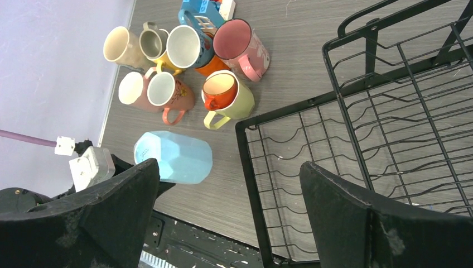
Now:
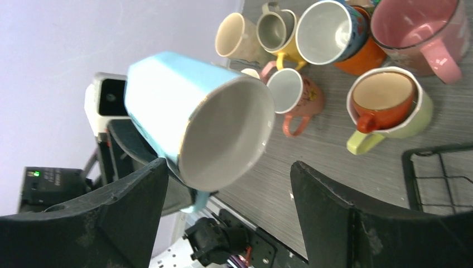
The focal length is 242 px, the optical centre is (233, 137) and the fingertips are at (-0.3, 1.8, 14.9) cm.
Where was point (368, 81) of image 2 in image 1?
[212, 79]
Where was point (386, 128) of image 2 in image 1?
[223, 107]
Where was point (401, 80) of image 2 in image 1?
[228, 77]
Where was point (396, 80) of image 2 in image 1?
[226, 77]
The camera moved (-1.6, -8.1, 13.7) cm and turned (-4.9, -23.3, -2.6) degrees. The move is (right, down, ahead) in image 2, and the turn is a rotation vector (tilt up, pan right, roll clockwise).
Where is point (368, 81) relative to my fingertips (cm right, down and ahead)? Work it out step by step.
Same point in image 1: (212, 79)
Lens distortion: small
Corrected for the turn = (212, 79) rotated by (4.9, 23.3, 2.6) degrees = (318, 54)
Shift in x = 318 - 368 = -50 px
Pixels from centre = 318 - 233 = 85 px
Depth = (focal length × move right - pixels from centre × move ahead) / shift = (242 × (-1.6) - 85 × 13.7) / (-50) = (-387.2 - 1164.5) / (-50) = -1551.7 / (-50) = 31.0 cm
Right of the camera ≈ 17.5 cm
Down from the camera ≈ -7.2 cm
From the fingertips = (right, down, depth) - fingertips = (17.5, -7.2, 31.0) - (-0.3, 1.8, 14.9) = (17.8, -9.0, 16.1) cm
Would the fingertips close on that exact spot? no
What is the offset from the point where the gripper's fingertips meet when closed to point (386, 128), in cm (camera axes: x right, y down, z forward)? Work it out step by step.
Same point in image 1: (223, 107)
Lens distortion: small
Corrected for the turn = (223, 107) rotated by (4.9, 23.3, 2.6) degrees = (328, 84)
Shift in x = 328 - 386 = -58 px
Pixels from centre = 328 - 233 = 95 px
Depth = (focal length × move right - pixels from centre × move ahead) / shift = (242 × (-1.6) - 95 × 13.7) / (-58) = (-387.2 - 1301.5) / (-58) = -1688.7 / (-58) = 29.1 cm
Right of the camera ≈ 18.6 cm
Down from the camera ≈ -1.1 cm
From the fingertips = (right, down, depth) - fingertips = (18.6, -1.1, 29.1) - (-0.3, 1.8, 14.9) = (18.9, -2.9, 14.2) cm
Would the fingertips close on that exact spot? no
